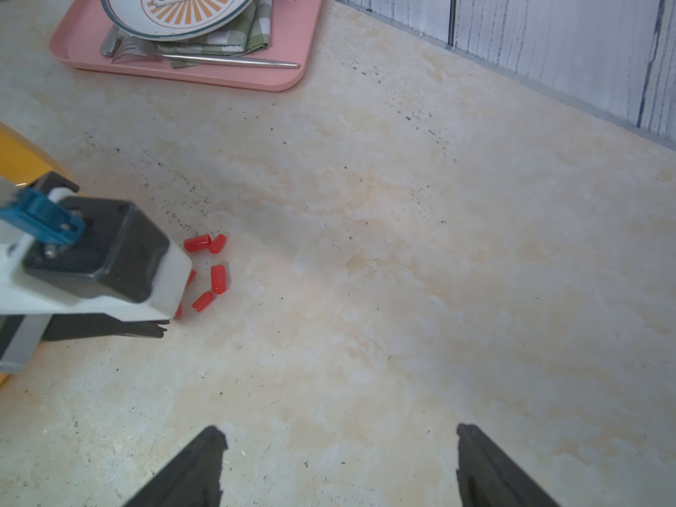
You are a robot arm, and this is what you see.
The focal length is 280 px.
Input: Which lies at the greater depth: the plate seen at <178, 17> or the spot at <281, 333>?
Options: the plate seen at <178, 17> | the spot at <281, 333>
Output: the plate seen at <178, 17>
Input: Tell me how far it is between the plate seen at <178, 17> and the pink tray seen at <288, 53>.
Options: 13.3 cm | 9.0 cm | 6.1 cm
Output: 13.3 cm
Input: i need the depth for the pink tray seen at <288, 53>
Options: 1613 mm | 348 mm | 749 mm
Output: 348 mm
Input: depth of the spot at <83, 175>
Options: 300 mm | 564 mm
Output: 300 mm
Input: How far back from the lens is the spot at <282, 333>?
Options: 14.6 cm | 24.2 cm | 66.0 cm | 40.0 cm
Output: 24.2 cm
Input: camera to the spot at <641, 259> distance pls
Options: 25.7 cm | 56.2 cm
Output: 25.7 cm
